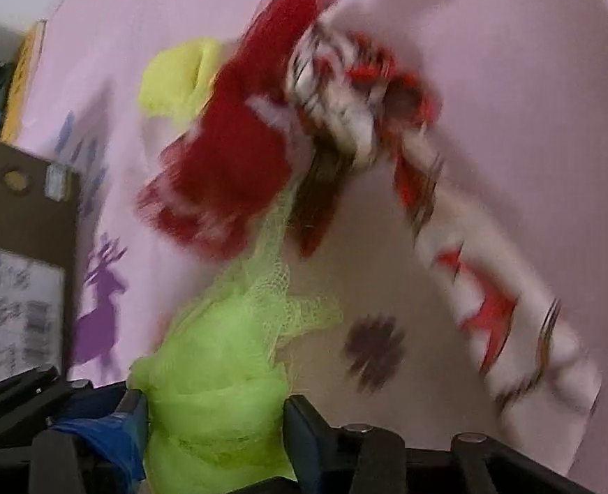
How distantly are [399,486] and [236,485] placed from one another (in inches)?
2.25

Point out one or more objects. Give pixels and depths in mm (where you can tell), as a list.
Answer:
- red-and-white patterned cloth (466,270): 139 mm
- green mesh cloth (222,382)

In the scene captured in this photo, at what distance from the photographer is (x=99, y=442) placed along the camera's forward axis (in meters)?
0.090

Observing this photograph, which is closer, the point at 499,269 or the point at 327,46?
the point at 499,269

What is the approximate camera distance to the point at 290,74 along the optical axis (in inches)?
6.69

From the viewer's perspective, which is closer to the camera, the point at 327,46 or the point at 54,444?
the point at 54,444

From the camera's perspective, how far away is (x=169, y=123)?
29.4 centimetres

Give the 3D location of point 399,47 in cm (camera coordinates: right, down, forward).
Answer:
(4.0, -8.0, 19.8)

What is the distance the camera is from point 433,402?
0.494 feet

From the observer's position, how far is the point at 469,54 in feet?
0.574

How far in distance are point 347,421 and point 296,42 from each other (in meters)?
0.130

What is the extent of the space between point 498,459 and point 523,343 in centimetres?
5.6

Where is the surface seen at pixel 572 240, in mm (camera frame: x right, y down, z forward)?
(78, -3, 136)

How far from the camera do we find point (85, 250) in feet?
1.076

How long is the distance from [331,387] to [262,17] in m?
0.130

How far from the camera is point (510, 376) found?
0.424ft

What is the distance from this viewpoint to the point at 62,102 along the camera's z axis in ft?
1.492

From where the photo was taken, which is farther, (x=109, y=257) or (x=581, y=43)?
(x=109, y=257)
